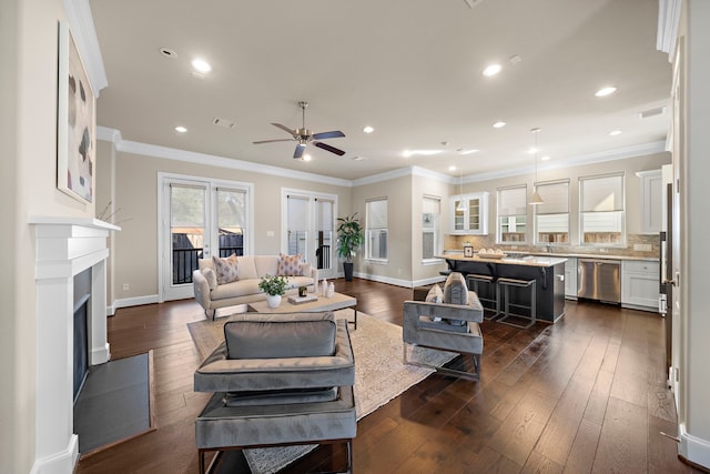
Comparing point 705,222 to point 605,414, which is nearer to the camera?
point 705,222

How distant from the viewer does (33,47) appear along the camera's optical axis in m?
1.35

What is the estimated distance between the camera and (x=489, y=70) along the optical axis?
2.66 meters

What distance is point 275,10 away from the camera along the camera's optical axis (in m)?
1.98

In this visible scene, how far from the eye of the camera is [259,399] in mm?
1357

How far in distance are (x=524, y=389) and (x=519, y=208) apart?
5340 millimetres

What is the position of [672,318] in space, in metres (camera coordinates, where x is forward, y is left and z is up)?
(2.31, -2.72, -0.69)

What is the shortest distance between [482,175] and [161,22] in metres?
7.07

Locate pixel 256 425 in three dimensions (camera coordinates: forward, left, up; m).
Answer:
(1.27, 0.46, -0.89)

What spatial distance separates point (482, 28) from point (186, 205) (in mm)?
5575

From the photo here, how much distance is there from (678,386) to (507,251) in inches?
198

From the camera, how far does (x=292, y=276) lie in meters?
5.12

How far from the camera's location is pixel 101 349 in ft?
9.14

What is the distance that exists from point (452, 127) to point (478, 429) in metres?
3.80

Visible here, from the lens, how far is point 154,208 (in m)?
5.05

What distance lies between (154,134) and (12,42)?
3.78m

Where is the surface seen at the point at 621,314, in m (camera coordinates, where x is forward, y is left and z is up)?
(4.38, -4.33, -1.26)

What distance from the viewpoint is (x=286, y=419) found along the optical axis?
4.23ft

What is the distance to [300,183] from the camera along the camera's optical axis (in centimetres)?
705

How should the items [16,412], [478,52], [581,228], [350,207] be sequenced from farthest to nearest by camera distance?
[350,207] → [581,228] → [478,52] → [16,412]

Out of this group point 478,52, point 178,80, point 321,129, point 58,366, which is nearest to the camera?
point 58,366

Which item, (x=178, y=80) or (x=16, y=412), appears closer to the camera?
(x=16, y=412)

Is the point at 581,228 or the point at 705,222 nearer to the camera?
the point at 705,222
